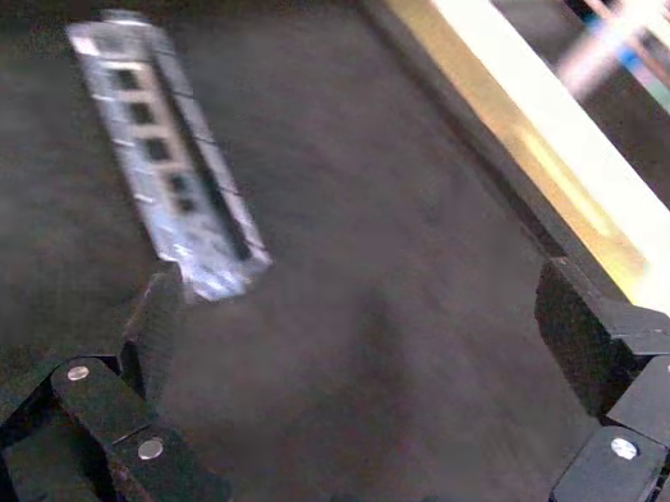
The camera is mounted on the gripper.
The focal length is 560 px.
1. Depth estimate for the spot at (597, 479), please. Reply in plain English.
It's 7.8 centimetres away.
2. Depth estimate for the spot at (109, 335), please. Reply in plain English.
It's 11.8 centimetres away.
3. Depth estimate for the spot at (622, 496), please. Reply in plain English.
It's 7.6 centimetres away.
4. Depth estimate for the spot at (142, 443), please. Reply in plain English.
It's 8.8 centimetres away.
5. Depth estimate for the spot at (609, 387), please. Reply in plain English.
It's 12.1 centimetres away.
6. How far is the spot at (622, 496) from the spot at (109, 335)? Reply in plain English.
It's about 9.8 centimetres.
